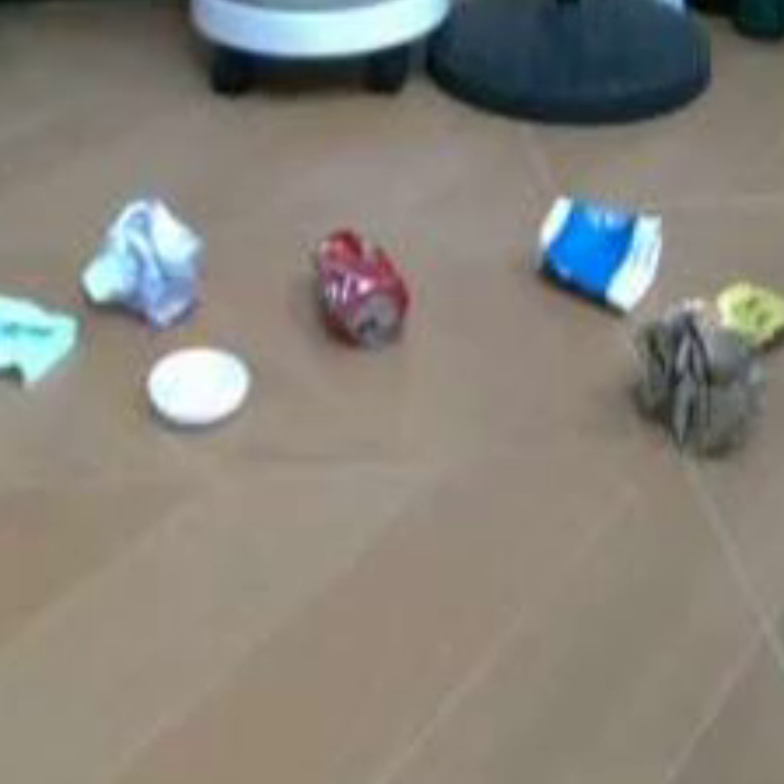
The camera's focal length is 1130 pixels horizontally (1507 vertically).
Query: Before I do anything, I need to know how wide the garbage seen at column 141, row 271 is.
Result: approximately 11.1cm
